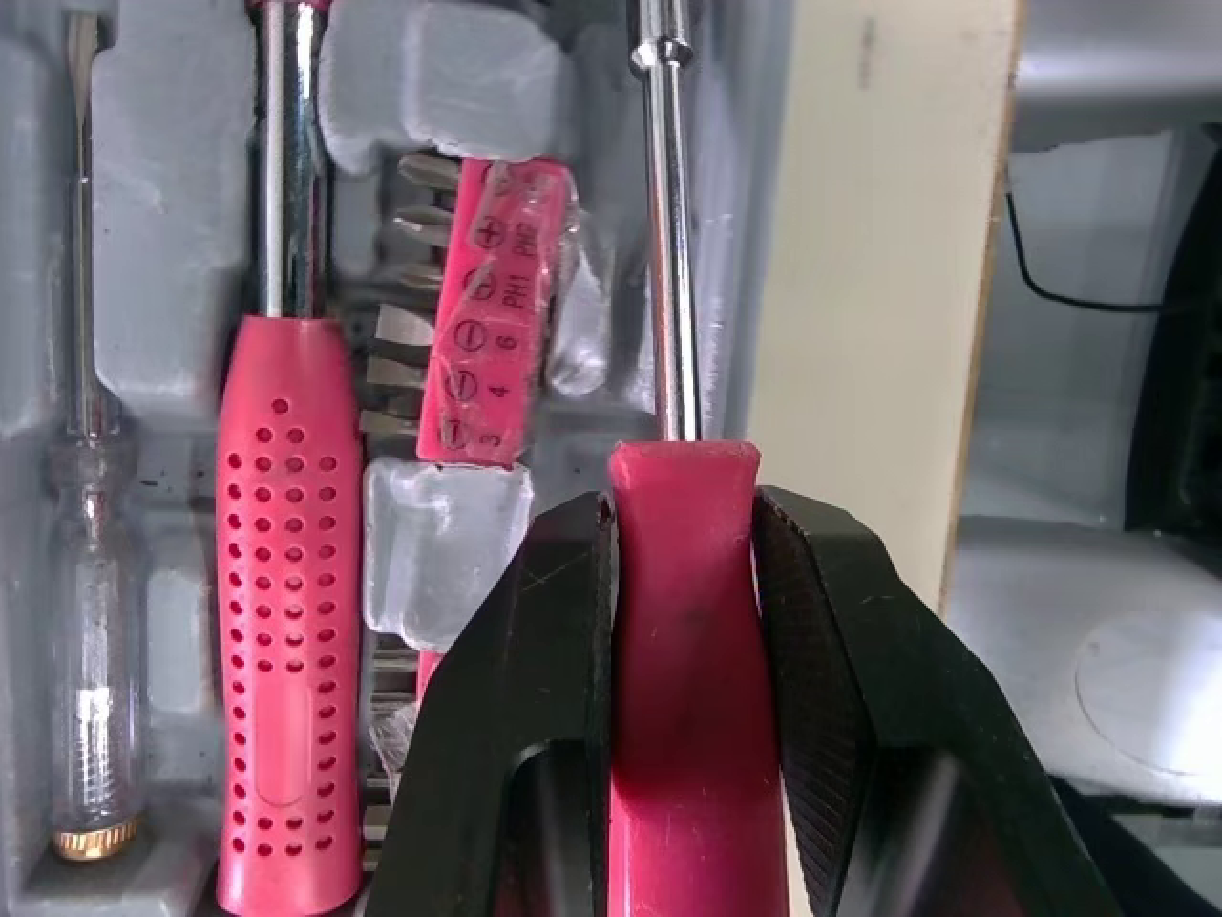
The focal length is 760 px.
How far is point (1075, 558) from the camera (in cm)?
27.4
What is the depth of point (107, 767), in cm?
12.7
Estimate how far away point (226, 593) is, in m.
0.121
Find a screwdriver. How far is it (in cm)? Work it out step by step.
Pixel: (287, 438)
Opposite edges: (218, 458), (359, 458)
Size in the image = 359 - 218 = 141 px
Actual size ≈ 2.1 cm
Distance from the camera = focal length × actual size / size in the image = 760 × 2.1 / 141 = 11.3 cm
